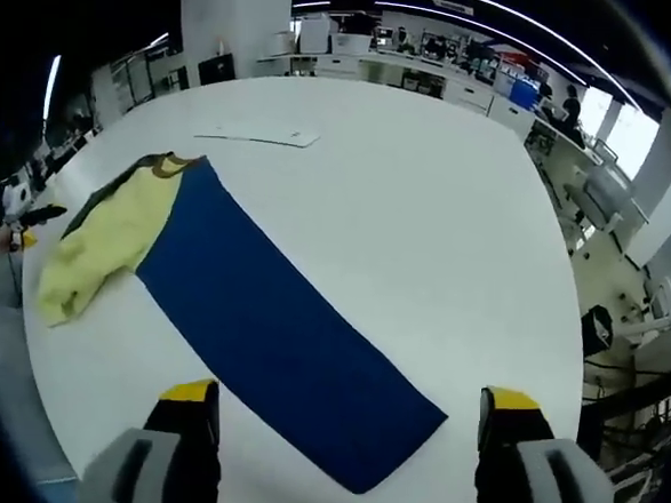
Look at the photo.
what is distance of the point at (494,157) to the camera
(Unit: centimeters) A rough figure will do. Format: JSON
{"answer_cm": 39}
What's the camera's distance to the point at (148,274) in centimeters? A rough figure will do. Format: JSON
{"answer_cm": 20}
The point at (153,367) further away than the point at (524,240)? Format: JSON
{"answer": false}
Let me know whether the point at (204,369) is farther from the camera than 5.9 centimeters. Format: JSON
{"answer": true}
